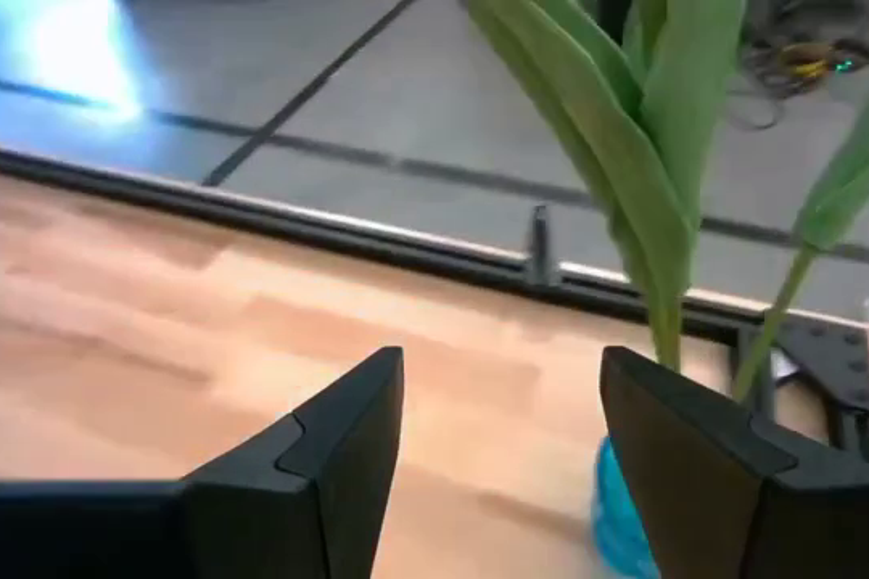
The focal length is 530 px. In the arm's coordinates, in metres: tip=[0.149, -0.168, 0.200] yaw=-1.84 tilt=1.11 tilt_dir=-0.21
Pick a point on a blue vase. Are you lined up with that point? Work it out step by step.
Blue vase: at (620, 537)
Where the gripper would land, going straight down: below the picture
Offset right in the picture: about 0.045 m
Offset up in the picture: about 0.021 m
Picture right, in the arm's axes = (cos(yaw), sin(yaw)) = (cos(-1.84), sin(-1.84)) = (-0.266, -0.964)
Picture up, in the arm's axes = (-sin(yaw), cos(yaw)) = (0.964, -0.266)
Move = offset right * picture right + offset up * picture up = 0.045 * (-0.266, -0.964) + 0.021 * (0.964, -0.266) = (0.008, -0.049) m
Target = tip + move = (0.149, -0.168) + (0.008, -0.049) = (0.157, -0.217) m
Distance to move = sqrt(0.008^2 + (-0.049)^2) = 0.050 m
Lined up (within 0.02 m)? 0.050 >= 0.02, so no
